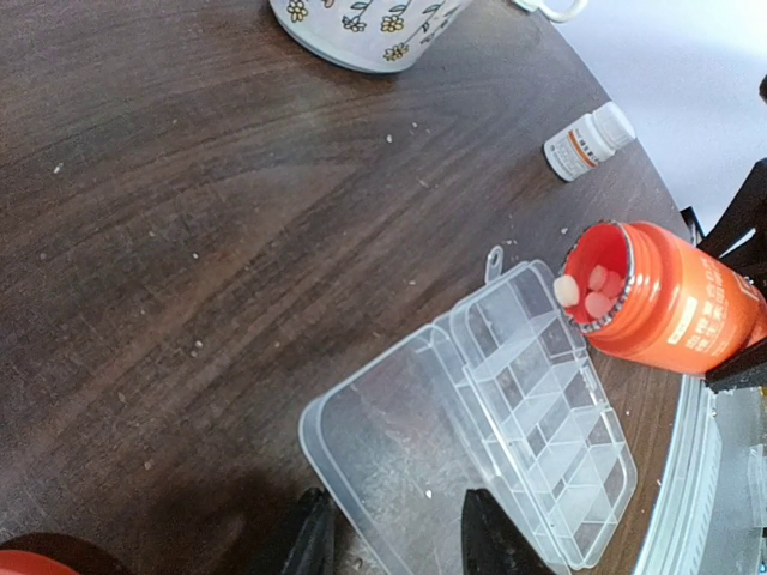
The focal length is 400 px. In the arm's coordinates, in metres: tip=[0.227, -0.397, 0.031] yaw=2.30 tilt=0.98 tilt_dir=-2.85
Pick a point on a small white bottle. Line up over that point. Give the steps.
Small white bottle: pixel (597, 134)
Going straight down, the gripper lands at: (359, 502)
Gap right in the picture: about 0.131 m
Gap up in the picture: about 0.194 m
Picture right, in the arm's axes = (cos(yaw), sin(yaw)) = (cos(2.30), sin(2.30)) = (-0.666, 0.746)
Picture up, in the arm's axes = (-sin(yaw), cos(yaw)) = (-0.746, -0.666)
Move = gap right * picture right + gap up * picture up = 0.131 * (-0.666, 0.746) + 0.194 * (-0.746, -0.666) = (-0.232, -0.031) m
Goal = tip + move = (0.227, -0.397) + (-0.232, -0.031) = (-0.005, -0.428) m
Distance to move = sqrt((-0.232)^2 + (-0.031)^2) = 0.234 m
Already lined up (within 0.02 m)? 0.234 >= 0.02, so no
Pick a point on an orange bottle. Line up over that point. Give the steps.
Orange bottle: pixel (686, 312)
Going straight down, the gripper lands at: (359, 502)
Gap right in the picture: about 0.083 m
Gap up in the picture: about 0.054 m
Picture right, in the arm's axes = (cos(yaw), sin(yaw)) = (cos(2.30), sin(2.30)) = (-0.666, 0.746)
Picture up, in the arm's axes = (-sin(yaw), cos(yaw)) = (-0.746, -0.666)
Move = gap right * picture right + gap up * picture up = 0.083 * (-0.666, 0.746) + 0.054 * (-0.746, -0.666) = (-0.096, 0.026) m
Goal = tip + move = (0.227, -0.397) + (-0.096, 0.026) = (0.131, -0.371) m
Distance to move = sqrt((-0.096)^2 + 0.026^2) = 0.099 m
Already lined up (within 0.02 m)? 0.099 >= 0.02, so no
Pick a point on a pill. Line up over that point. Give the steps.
Pill: pixel (566, 288)
Going straight down, the gripper lands at: (359, 502)
Gap right in the picture: about 0.060 m
Gap up in the picture: about 0.071 m
Picture right, in the arm's axes = (cos(yaw), sin(yaw)) = (cos(2.30), sin(2.30)) = (-0.666, 0.746)
Picture up, in the arm's axes = (-sin(yaw), cos(yaw)) = (-0.746, -0.666)
Move = gap right * picture right + gap up * picture up = 0.060 * (-0.666, 0.746) + 0.071 * (-0.746, -0.666) = (-0.093, -0.003) m
Goal = tip + move = (0.227, -0.397) + (-0.093, -0.003) = (0.134, -0.400) m
Distance to move = sqrt((-0.093)^2 + (-0.003)^2) = 0.093 m
Already lined up (within 0.02 m)? 0.093 >= 0.02, so no
